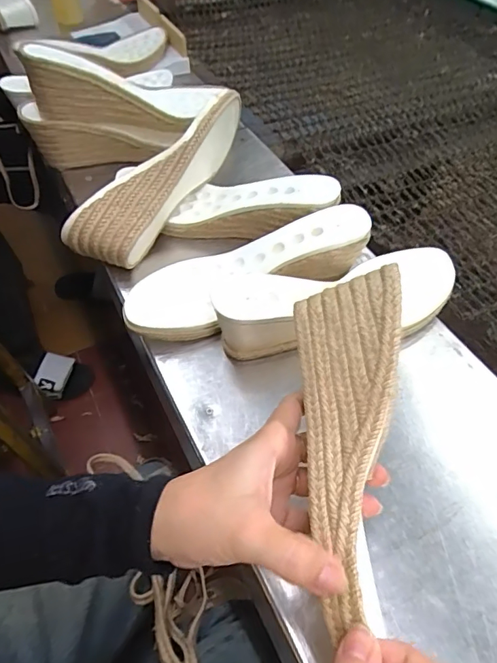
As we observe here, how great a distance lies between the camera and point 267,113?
2.350 feet

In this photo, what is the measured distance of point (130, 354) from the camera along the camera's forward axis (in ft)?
4.360

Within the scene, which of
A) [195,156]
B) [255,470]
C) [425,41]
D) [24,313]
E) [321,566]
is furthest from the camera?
[24,313]

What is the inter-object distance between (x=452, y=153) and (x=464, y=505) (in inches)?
21.55

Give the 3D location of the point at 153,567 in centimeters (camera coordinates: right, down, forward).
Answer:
(-5.2, 13.1, 26.5)

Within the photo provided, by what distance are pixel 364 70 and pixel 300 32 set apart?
19.9cm

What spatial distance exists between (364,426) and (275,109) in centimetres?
63.1

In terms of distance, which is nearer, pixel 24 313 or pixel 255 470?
pixel 255 470

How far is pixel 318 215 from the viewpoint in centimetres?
44.2

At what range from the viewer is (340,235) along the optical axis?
42.8cm

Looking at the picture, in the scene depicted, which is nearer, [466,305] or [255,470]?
[255,470]

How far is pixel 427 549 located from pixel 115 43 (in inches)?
32.05

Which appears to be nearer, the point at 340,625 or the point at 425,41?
the point at 340,625

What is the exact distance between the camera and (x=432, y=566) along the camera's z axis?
31.5 centimetres

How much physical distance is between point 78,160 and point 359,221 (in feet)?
1.194

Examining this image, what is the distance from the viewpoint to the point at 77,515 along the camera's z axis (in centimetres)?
25.4

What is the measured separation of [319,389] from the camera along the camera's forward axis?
0.271 metres

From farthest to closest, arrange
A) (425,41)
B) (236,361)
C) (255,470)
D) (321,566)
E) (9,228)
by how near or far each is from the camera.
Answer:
1. (9,228)
2. (425,41)
3. (236,361)
4. (255,470)
5. (321,566)

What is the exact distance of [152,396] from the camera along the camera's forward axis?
126.8cm

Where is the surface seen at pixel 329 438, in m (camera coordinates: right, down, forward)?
(0.045, 0.059, 0.258)

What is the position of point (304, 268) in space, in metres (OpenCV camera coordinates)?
(0.054, -0.059, 0.434)

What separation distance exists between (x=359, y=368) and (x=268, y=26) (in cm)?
94.8

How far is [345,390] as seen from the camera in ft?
0.866
